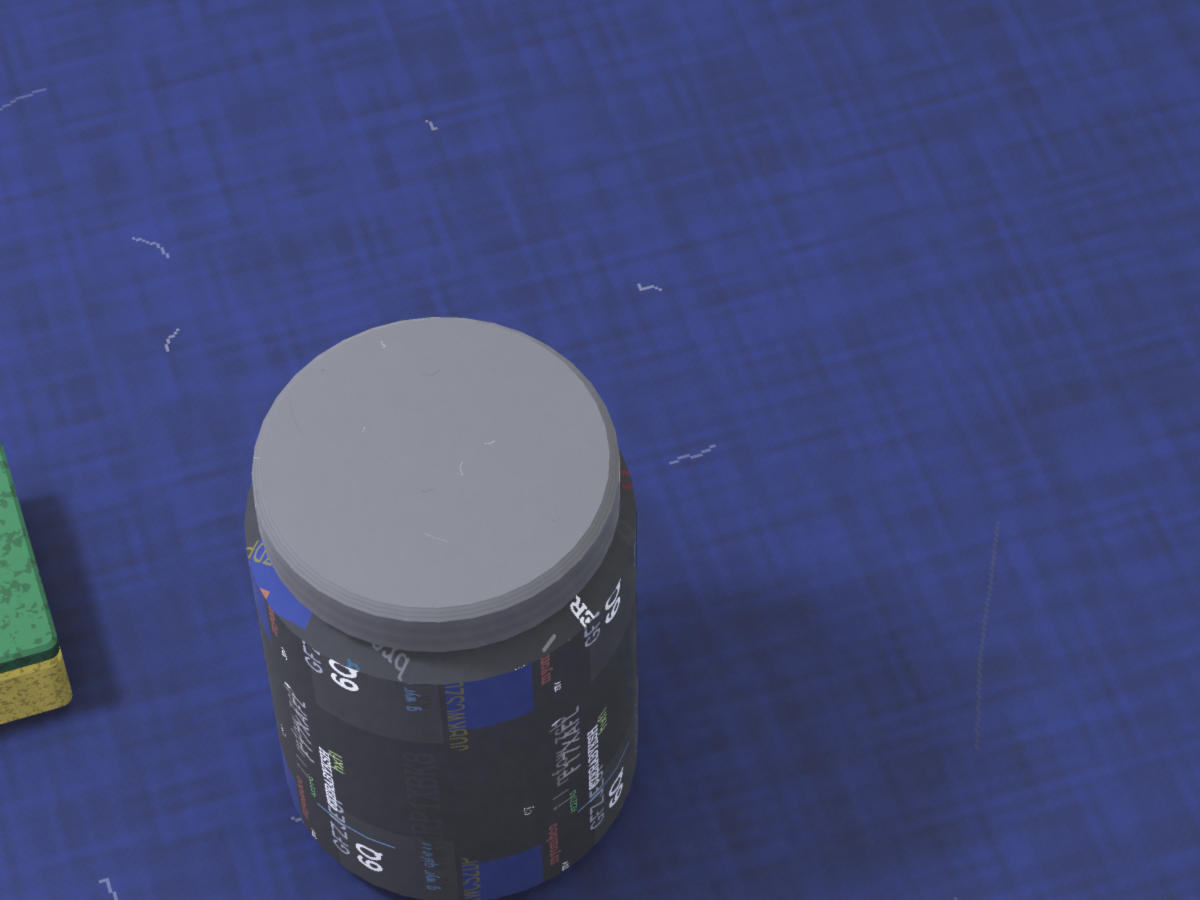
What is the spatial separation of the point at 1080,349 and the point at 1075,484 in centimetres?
3.9

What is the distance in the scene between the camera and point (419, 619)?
676 mm

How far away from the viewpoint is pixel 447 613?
67.5 centimetres

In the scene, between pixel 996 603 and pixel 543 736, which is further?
pixel 996 603

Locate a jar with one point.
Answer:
(447,606)

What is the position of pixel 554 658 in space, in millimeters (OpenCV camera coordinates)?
(-9, 41, 695)

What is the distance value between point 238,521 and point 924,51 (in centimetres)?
22.0

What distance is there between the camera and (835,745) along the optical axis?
0.79 m

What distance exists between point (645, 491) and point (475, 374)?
0.13 meters

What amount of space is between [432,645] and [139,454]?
0.585 feet

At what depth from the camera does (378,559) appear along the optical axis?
0.68 meters

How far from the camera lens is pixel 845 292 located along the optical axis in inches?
34.01

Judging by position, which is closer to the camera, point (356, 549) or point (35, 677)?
point (356, 549)

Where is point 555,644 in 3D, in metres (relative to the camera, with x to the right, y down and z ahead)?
(-0.009, 0.038, 0.693)

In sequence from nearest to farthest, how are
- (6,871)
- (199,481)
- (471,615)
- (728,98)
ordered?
(471,615) → (6,871) → (199,481) → (728,98)

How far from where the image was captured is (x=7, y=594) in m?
0.79

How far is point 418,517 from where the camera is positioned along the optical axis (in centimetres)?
68.7

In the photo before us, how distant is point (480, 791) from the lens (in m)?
0.73
